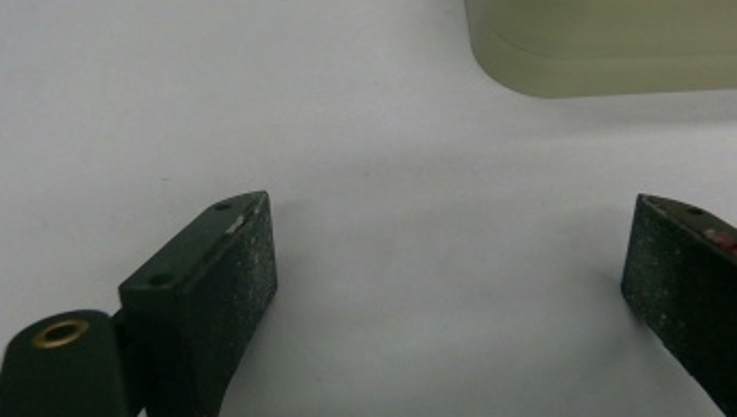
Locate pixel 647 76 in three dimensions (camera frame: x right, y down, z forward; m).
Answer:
(0.073, -0.034, 0.115)

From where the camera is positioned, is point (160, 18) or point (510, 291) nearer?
point (510, 291)

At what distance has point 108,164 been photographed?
4.81 inches

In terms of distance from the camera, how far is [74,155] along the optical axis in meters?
0.124

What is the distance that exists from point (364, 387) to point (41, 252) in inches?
3.16

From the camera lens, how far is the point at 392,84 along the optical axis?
127 mm

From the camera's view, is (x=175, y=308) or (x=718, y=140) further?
(x=718, y=140)

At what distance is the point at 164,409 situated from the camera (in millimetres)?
66

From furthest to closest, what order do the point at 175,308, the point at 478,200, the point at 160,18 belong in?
1. the point at 160,18
2. the point at 478,200
3. the point at 175,308

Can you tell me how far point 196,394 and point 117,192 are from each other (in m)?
0.071

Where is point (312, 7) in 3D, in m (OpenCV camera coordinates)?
(-0.017, -0.062, 0.143)

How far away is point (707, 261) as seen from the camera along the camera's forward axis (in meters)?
0.065

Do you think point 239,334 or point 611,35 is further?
point 611,35

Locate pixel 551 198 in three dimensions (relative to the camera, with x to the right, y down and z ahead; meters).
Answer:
(0.044, -0.002, 0.109)

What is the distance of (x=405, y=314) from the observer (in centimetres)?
9.9

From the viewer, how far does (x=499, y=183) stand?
0.111 m

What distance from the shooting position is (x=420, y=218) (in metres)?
0.109

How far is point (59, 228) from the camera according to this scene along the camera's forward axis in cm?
11.5

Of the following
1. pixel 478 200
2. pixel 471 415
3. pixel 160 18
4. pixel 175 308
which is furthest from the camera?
pixel 160 18

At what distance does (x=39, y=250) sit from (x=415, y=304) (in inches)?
3.42

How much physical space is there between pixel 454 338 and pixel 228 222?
51 mm

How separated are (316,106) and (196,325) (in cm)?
7.5

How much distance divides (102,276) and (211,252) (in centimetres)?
5.3
